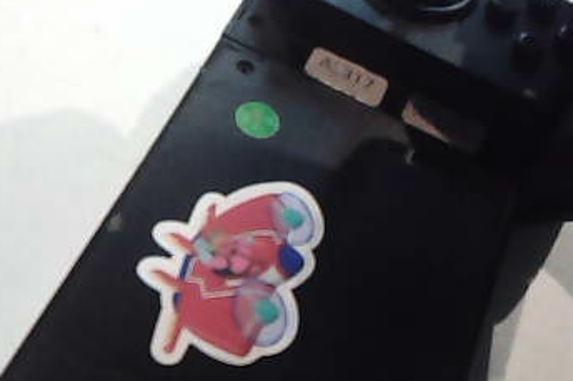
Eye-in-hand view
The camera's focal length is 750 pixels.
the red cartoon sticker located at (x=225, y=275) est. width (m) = 0.033
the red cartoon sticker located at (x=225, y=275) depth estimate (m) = 0.146
